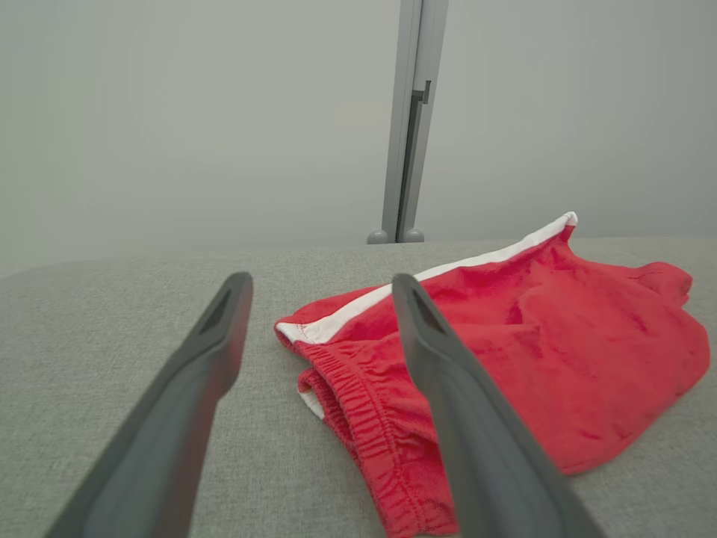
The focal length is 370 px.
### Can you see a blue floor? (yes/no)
No.

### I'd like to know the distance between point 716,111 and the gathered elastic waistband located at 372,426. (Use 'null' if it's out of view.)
85.8 cm.

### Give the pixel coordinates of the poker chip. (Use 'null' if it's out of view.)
null

